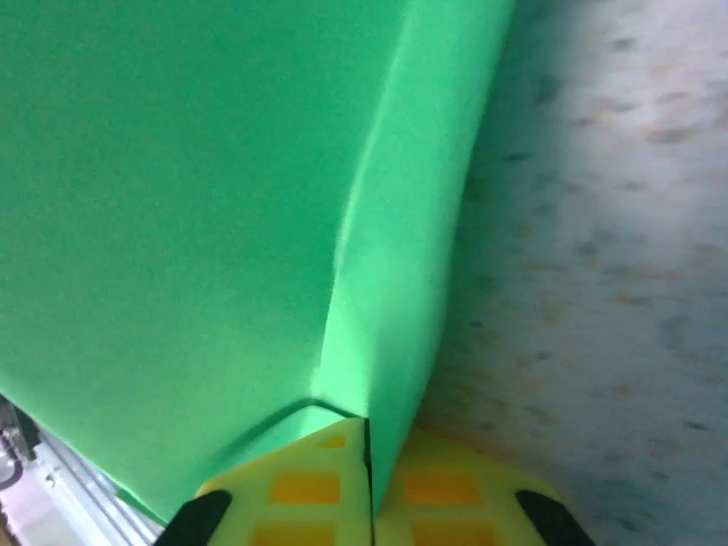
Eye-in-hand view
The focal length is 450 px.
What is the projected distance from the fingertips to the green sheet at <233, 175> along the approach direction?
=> approx. 0.4 in
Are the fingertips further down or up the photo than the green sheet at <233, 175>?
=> down
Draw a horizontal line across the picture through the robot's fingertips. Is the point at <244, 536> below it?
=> yes
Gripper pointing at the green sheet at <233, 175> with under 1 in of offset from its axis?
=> no
